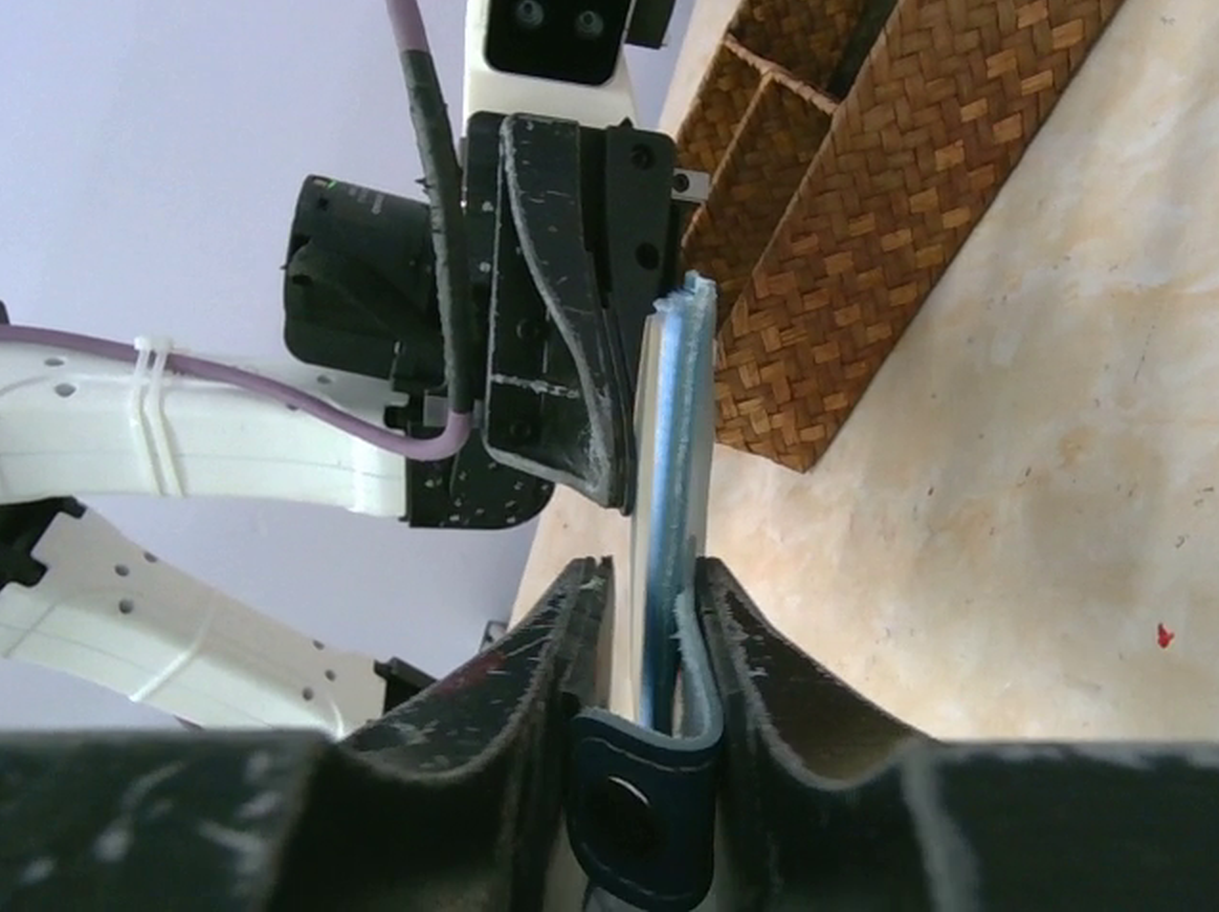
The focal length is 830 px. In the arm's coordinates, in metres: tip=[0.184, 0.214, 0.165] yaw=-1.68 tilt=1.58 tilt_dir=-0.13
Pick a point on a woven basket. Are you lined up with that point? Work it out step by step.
Woven basket: pixel (858, 180)
Going straight down, the gripper lands at: (1202, 736)
Offset right in the picture ≈ -0.001 m
Offset up in the picture ≈ 0.207 m
Picture right, in the arm's axes = (cos(yaw), sin(yaw)) = (cos(-1.68), sin(-1.68)) = (-0.109, -0.994)
Picture up, in the arm's axes = (-sin(yaw), cos(yaw)) = (0.994, -0.109)
Move = offset right × picture right + offset up × picture up = -0.001 × (-0.109, -0.994) + 0.207 × (0.994, -0.109) = (0.206, -0.022) m
Goal = tip + move = (0.184, 0.214) + (0.206, -0.022) = (0.390, 0.192) m
Length of the move = √(0.206² + (-0.022)²) = 0.207 m
Lined up (within 0.02 m)? 0.207 ≥ 0.02, so no
